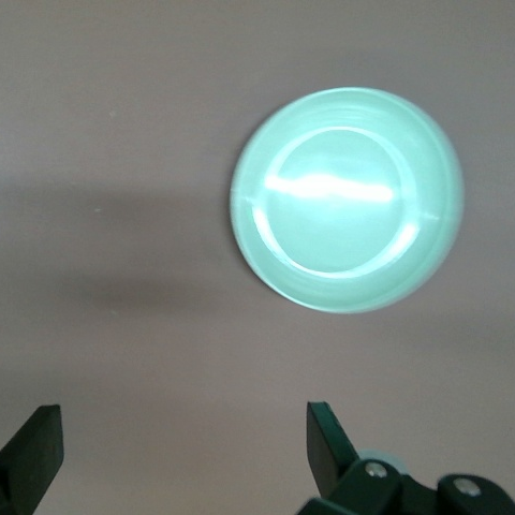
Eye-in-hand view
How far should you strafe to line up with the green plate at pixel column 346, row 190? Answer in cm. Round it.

Estimate: 14 centimetres right.

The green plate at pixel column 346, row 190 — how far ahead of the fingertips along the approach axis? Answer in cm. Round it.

23 centimetres.

